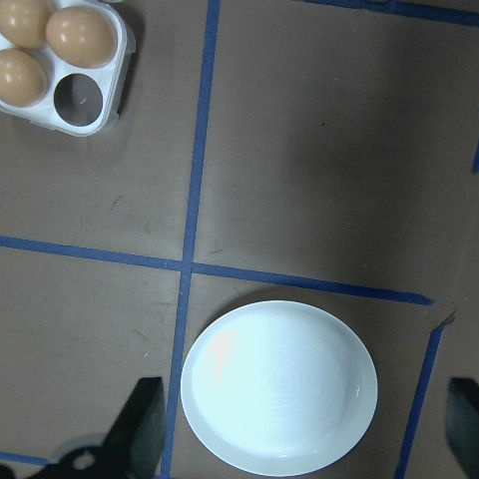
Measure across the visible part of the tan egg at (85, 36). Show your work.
Actual size ≈ 4.9 cm
Edges: (46, 36), (116, 36)
Size in pixels = 116 − 46 = 70 px
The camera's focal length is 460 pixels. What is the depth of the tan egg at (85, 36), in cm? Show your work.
Depth = focal length × actual size ÷ size in pixels = 460 × 4.9 ÷ 70 = 32.2 cm
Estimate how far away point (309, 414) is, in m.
0.45
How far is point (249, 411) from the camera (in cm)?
45.5
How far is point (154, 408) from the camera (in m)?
0.13
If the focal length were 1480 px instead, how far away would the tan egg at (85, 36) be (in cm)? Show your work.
Depth = focal length × actual size ÷ size in pixels = 1480 × 4.9 ÷ 70 = 103.6 cm
